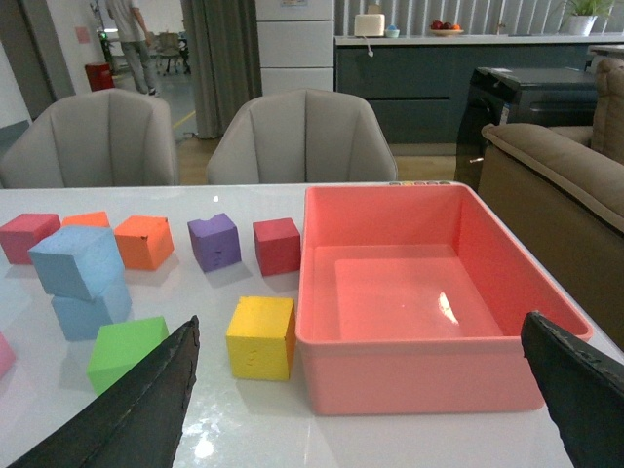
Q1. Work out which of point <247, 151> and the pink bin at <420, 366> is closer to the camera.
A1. The pink bin at <420, 366> is closer to the camera.

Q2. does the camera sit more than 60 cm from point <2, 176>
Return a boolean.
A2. true

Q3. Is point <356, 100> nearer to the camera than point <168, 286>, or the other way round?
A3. Point <168, 286> is closer to the camera.

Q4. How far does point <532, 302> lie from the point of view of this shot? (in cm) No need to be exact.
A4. It's roughly 39 cm from the lens.

